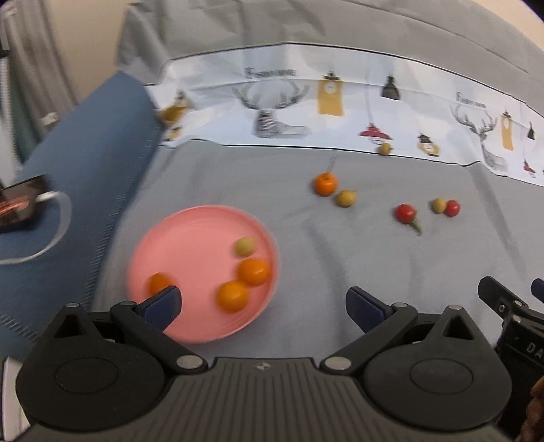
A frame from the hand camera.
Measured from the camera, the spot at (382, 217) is 38.8 cm away.
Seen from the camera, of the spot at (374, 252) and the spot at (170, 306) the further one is the spot at (374, 252).
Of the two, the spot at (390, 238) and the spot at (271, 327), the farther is the spot at (390, 238).
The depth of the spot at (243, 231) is 36.2 cm.
